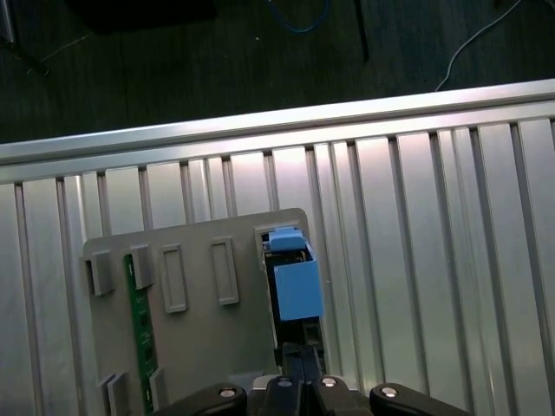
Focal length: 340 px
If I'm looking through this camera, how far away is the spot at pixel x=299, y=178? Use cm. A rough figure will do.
approximately 32 centimetres

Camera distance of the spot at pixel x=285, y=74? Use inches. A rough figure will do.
approximately 44 inches

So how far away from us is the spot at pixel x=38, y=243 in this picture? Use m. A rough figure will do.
approximately 0.32 metres

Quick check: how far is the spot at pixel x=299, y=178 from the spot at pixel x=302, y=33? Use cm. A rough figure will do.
approximately 99 centimetres

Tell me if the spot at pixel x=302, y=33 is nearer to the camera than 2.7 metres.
yes

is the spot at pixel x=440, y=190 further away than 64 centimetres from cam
no

